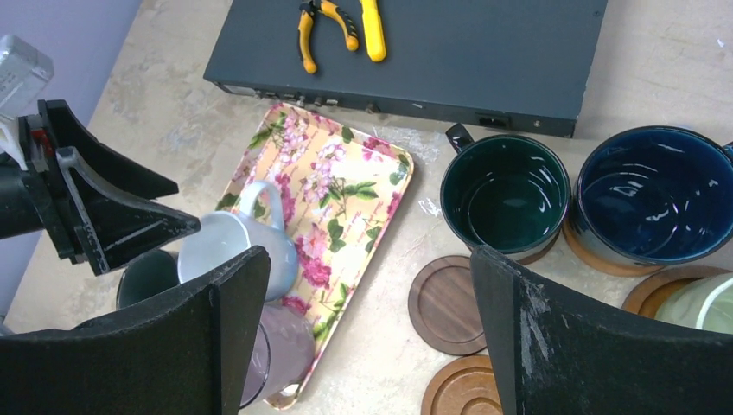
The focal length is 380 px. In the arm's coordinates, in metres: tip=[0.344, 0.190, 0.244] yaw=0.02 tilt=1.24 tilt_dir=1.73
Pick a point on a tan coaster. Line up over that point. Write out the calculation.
Tan coaster: pixel (462, 392)
Going straight down, the gripper lands at: (463, 299)
Error right in the image ≈ -0.008 m
Error up in the image ≈ -0.080 m
Image right, in the arm's axes = (cos(yaw), sin(yaw)) = (cos(0.02), sin(0.02)) = (1.000, 0.020)
Image up, in the arm's axes = (-sin(yaw), cos(yaw)) = (-0.020, 1.000)
Move = error right × image right + error up × image up = -0.008 × (1.000, 0.020) + (-0.080) × (-0.020, 1.000) = (-0.006, -0.080) m
Goal = tip + move = (0.344, 0.190) + (-0.006, -0.080) = (0.338, 0.110) m
Distance to move = √((-0.006)² + (-0.080)²) = 0.080 m
Lined up to begin with (within 0.02 m)? 0.080 ≥ 0.02, so no
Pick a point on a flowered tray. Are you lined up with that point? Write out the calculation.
Flowered tray: pixel (340, 172)
Going straight down, the gripper lands at: (463, 299)
Error right in the image ≈ -0.124 m
Error up in the image ≈ 0.143 m
Image right, in the arm's axes = (cos(yaw), sin(yaw)) = (cos(0.02), sin(0.02)) = (1.000, 0.020)
Image up, in the arm's axes = (-sin(yaw), cos(yaw)) = (-0.020, 1.000)
Move = error right × image right + error up × image up = -0.124 × (1.000, 0.020) + 0.143 × (-0.020, 1.000) = (-0.127, 0.141) m
Goal = tip + move = (0.344, 0.190) + (-0.127, 0.141) = (0.217, 0.331) m
Distance to move = √((-0.127)² + 0.141²) = 0.190 m
Lined up (within 0.02 m)? 0.190 ≥ 0.02, so no
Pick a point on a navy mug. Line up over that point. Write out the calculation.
Navy mug: pixel (650, 215)
Going straight down, the gripper lands at: (463, 299)
Error right in the image ≈ 0.156 m
Error up in the image ≈ 0.059 m
Image right, in the arm's axes = (cos(yaw), sin(yaw)) = (cos(0.02), sin(0.02)) = (1.000, 0.020)
Image up, in the arm's axes = (-sin(yaw), cos(yaw)) = (-0.020, 1.000)
Move = error right × image right + error up × image up = 0.156 × (1.000, 0.020) + 0.059 × (-0.020, 1.000) = (0.155, 0.062) m
Goal = tip + move = (0.344, 0.190) + (0.155, 0.062) = (0.499, 0.252) m
Distance to move = √(0.155² + 0.062²) = 0.167 m
Lined up to begin with (within 0.02 m)? 0.167 ≥ 0.02, so no
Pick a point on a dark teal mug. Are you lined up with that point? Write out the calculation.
Dark teal mug: pixel (149, 278)
Going straight down, the gripper lands at: (463, 299)
Error right in the image ≈ -0.312 m
Error up in the image ≈ 0.024 m
Image right, in the arm's axes = (cos(yaw), sin(yaw)) = (cos(0.02), sin(0.02)) = (1.000, 0.020)
Image up, in the arm's axes = (-sin(yaw), cos(yaw)) = (-0.020, 1.000)
Move = error right × image right + error up × image up = -0.312 × (1.000, 0.020) + 0.024 × (-0.020, 1.000) = (-0.312, 0.018) m
Goal = tip + move = (0.344, 0.190) + (-0.312, 0.018) = (0.032, 0.208) m
Distance to move = √((-0.312)² + 0.018²) = 0.313 m
Lined up (within 0.02 m)? 0.313 ≥ 0.02, so no
